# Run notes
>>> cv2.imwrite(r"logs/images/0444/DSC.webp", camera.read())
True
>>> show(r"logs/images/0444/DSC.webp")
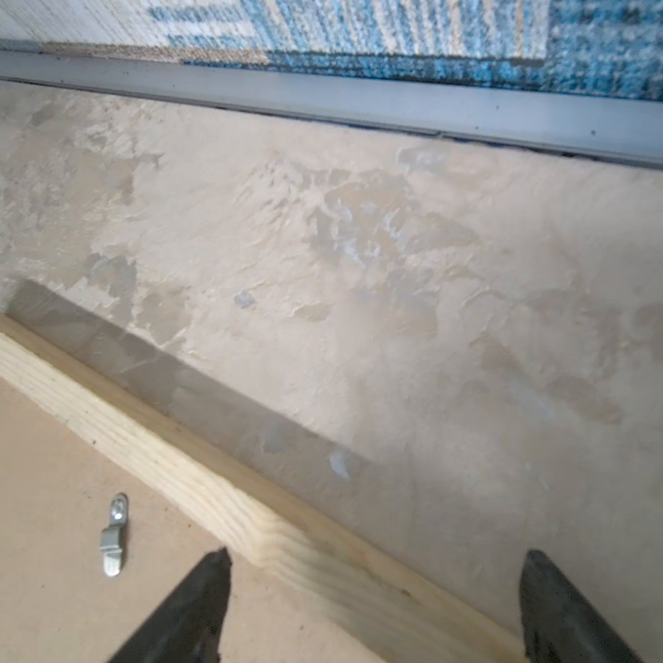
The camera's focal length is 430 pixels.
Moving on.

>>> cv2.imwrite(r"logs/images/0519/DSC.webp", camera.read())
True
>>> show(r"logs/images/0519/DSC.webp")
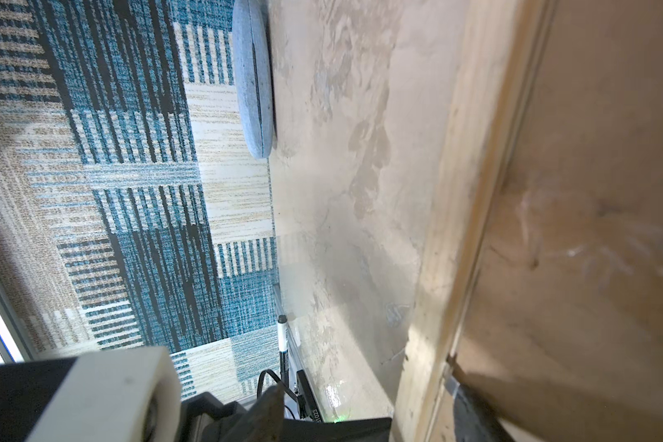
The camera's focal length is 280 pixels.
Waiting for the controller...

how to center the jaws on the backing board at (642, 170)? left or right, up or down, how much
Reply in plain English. Shift it 0.050 meters to the right and 0.076 meters up.
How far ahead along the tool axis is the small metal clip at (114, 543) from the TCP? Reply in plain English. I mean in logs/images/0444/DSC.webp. About 0.045 meters.
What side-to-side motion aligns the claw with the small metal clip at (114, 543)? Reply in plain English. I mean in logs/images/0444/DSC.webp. Around 0.091 meters to the left.
